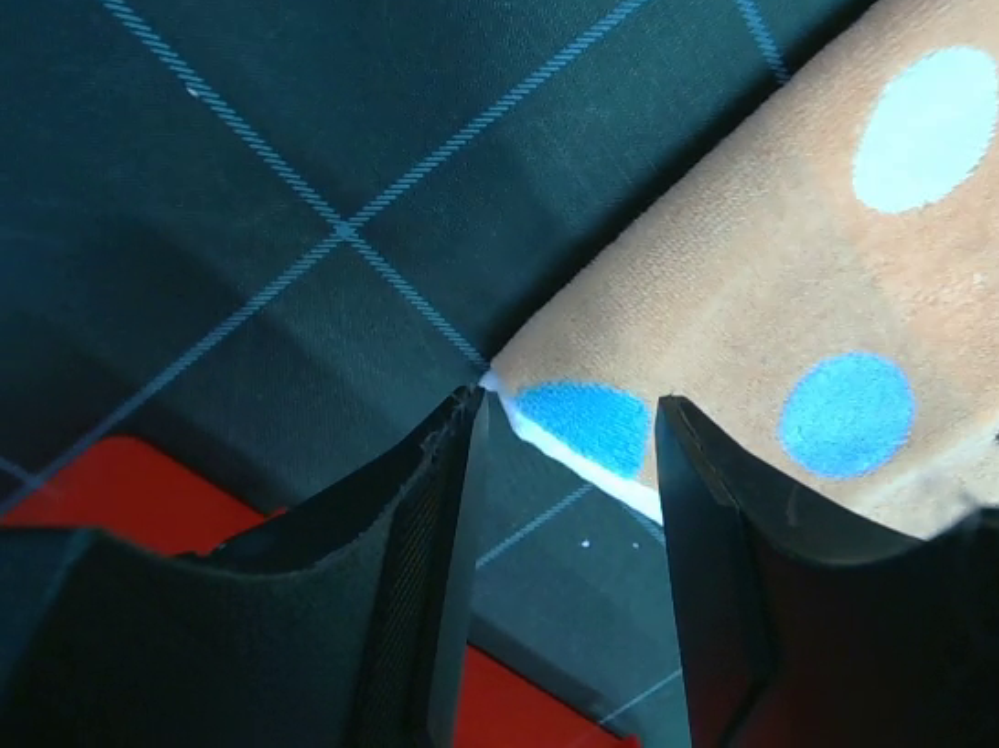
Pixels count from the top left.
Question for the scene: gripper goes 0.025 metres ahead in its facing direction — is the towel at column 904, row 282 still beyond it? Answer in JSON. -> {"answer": true}
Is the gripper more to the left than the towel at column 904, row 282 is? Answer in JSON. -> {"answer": true}
